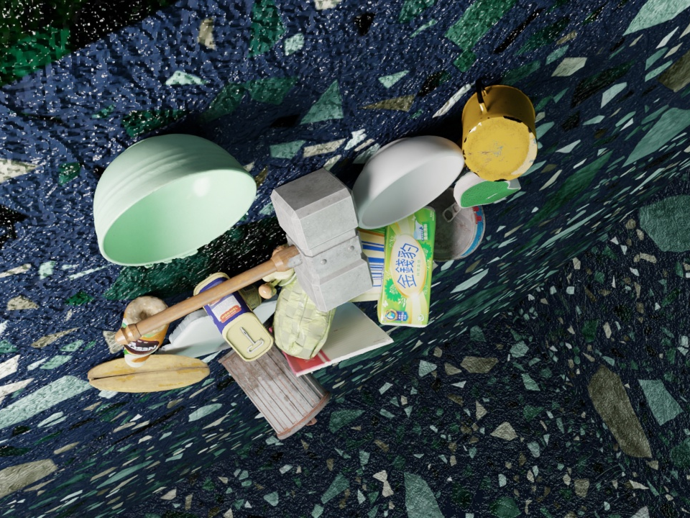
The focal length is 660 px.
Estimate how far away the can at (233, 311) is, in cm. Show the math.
Edge pixels: (205, 279), (261, 355)
Actual size parallel to the image plane ≈ 14.1 cm
Apparent size = √((261 - 205)² + (355 - 279)²) = 94 px
Depth = focal length × actual size / apparent size = 660 × 14.1 / 94 = 99.0 cm
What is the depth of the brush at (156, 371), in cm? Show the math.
Edge pixels: (88, 380), (209, 368)
Actual size parallel to the image plane ≈ 19.8 cm
Apparent size = √((209 - 88)² + (380 - 368)²) = 122 px
Depth = focal length × actual size / apparent size = 660 × 19.8 / 122 = 107.1 cm
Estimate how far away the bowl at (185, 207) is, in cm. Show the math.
Edge pixels: (94, 197), (255, 197)
Actual size parallel to the image plane ≈ 15.1 cm
Apparent size = 255 - 94 = 161 px
Depth = focal length × actual size / apparent size = 660 × 15.1 / 161 = 61.9 cm
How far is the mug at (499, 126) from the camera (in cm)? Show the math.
Edge pixels: (498, 84), (498, 181)
Actual size parallel to the image plane ≈ 12.7 cm
Apparent size = 181 - 84 = 97 px
Depth = focal length × actual size / apparent size = 660 × 12.7 / 97 = 86.4 cm
